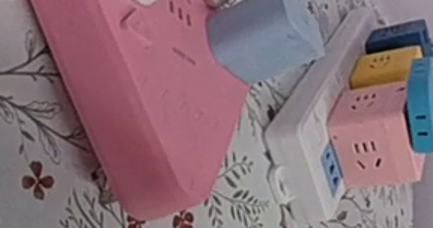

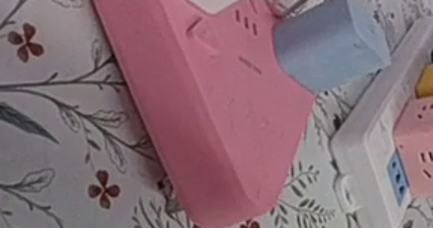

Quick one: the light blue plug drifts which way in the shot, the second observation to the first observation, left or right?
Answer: left
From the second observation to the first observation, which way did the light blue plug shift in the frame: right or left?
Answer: left
